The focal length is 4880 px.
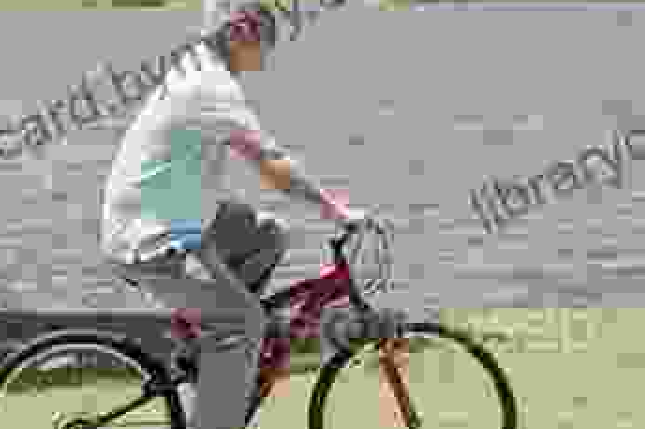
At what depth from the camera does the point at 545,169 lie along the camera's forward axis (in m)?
70.9

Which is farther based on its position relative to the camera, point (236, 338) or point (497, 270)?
point (497, 270)

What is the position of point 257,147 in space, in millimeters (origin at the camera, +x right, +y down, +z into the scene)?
(-221, -228, 16620)

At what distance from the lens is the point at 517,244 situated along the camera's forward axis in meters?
51.2

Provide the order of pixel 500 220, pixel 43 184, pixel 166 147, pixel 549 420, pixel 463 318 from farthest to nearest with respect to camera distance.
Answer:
pixel 43 184 > pixel 500 220 > pixel 463 318 > pixel 549 420 > pixel 166 147

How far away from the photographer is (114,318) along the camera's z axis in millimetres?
36578

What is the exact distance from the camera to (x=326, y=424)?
17.3 metres

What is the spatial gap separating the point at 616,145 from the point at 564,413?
52.9 m

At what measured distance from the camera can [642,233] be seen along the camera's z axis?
174ft

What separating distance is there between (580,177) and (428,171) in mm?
2792

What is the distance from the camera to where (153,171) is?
1672 cm

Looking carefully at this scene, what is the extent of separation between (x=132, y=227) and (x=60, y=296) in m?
26.6

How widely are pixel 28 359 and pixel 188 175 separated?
867 mm

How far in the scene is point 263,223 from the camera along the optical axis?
17.0 meters

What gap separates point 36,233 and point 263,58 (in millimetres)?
37674

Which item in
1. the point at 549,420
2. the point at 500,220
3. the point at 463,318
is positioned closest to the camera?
the point at 549,420

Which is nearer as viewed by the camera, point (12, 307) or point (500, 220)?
point (12, 307)

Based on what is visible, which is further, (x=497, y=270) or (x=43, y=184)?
(x=43, y=184)

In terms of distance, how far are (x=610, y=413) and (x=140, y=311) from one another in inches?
568

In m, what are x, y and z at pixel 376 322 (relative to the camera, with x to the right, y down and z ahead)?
(0.19, 0.38, 17.31)

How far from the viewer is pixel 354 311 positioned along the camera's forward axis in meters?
17.3

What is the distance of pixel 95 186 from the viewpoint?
66.3m

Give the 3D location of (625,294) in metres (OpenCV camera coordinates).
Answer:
(2.67, 0.70, 42.92)
